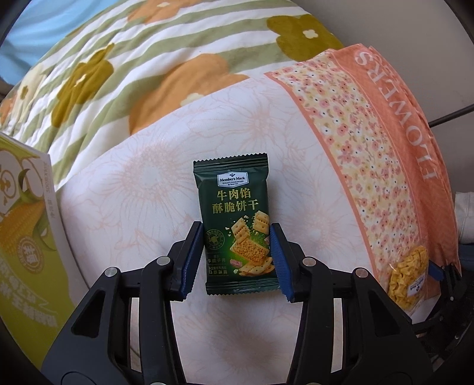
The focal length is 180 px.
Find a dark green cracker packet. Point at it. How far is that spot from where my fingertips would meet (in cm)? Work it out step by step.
Where the fingertips would meet: pixel (236, 230), depth ~ 13.1 cm
Dark green cracker packet: pixel (231, 185), depth ~ 11.8 cm
Ahead = object depth - fingertip depth = 11.8 - 13.1 = -1.3 cm
Right of the fingertips ~ -0.3 cm
Down from the fingertips ~ -3.3 cm
Distance = sqrt(ahead**2 + right**2 + down**2) = sqrt((-1.3)**2 + (-0.3)**2 + (-3.3)**2) = 3.6 cm
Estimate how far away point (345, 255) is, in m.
0.13
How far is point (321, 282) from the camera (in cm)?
6.1
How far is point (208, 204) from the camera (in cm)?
11.6
